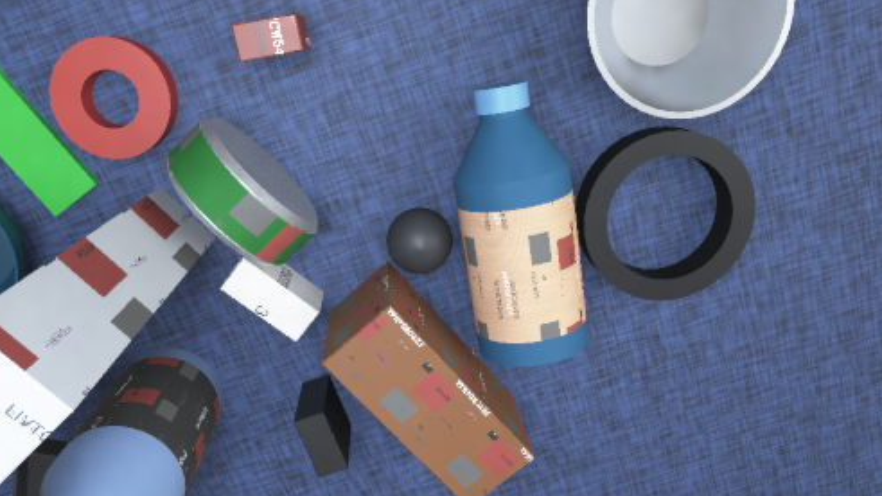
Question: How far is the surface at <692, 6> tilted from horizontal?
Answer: 0°.

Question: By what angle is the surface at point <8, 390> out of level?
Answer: 0°.

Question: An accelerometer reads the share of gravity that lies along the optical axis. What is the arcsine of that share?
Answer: 75°.

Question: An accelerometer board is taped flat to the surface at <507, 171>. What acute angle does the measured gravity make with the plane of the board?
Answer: 55°.

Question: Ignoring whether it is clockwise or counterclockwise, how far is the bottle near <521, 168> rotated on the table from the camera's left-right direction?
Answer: 81°.

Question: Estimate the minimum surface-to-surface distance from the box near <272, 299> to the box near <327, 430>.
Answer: 1.6in.

